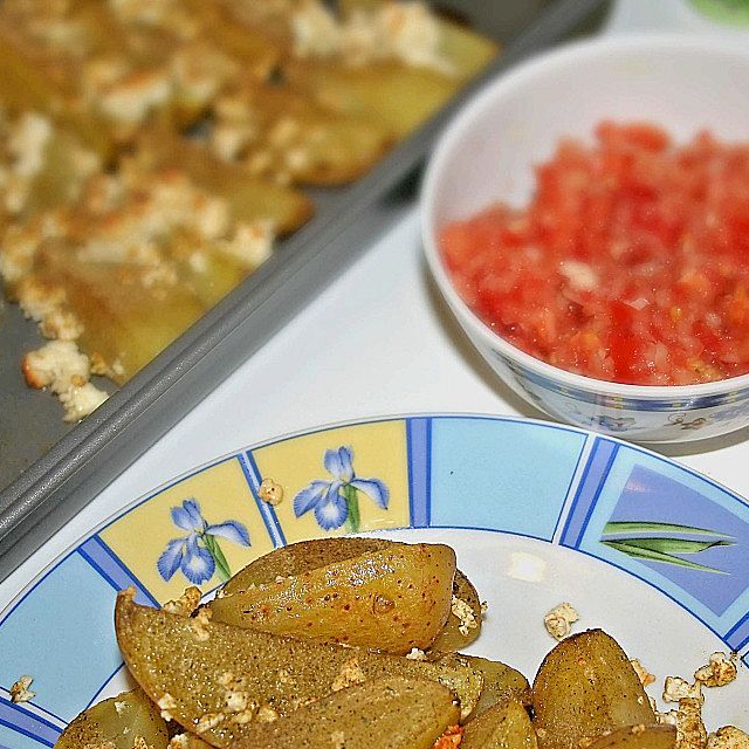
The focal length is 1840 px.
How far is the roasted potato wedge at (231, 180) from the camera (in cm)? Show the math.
Edge pixels: (137, 142), (306, 222)
Physical size ~ 5.1 cm
Size in pixels = sqrt((306 - 137)**2 + (222 - 142)**2) = 187 px
Distance = focal length * physical size / size in pixels = 1840 * 5.1 / 187 = 50.2 cm
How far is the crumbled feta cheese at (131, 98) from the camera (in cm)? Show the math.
Edge pixels: (105, 116), (168, 78)
Physical size ~ 2.1 cm
Size in pixels = sqrt((168 - 105)**2 + (116 - 78)**2) = 74 px
Distance = focal length * physical size / size in pixels = 1840 * 2.1 / 74 = 52.2 cm
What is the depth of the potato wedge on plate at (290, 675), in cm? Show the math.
Edge pixels: (114, 631), (473, 708)
Physical size ~ 7.4 cm
Size in pixels = sqrt((473 - 114)**2 + (708 - 631)**2) = 367 px
Distance = focal length * physical size / size in pixels = 1840 * 7.4 / 367 = 37.1 cm
